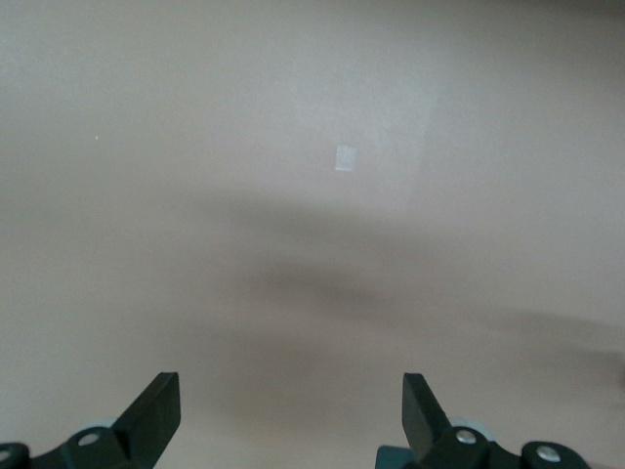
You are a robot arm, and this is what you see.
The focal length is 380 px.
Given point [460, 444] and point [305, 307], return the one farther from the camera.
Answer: point [305, 307]
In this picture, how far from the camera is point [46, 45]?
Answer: 0.474 meters
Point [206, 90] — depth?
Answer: 0.472 meters
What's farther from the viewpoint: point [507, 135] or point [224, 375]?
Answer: point [224, 375]
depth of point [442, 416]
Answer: 0.117 meters
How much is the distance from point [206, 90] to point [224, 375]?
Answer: 0.396 meters
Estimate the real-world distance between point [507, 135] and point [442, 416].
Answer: 0.432 meters
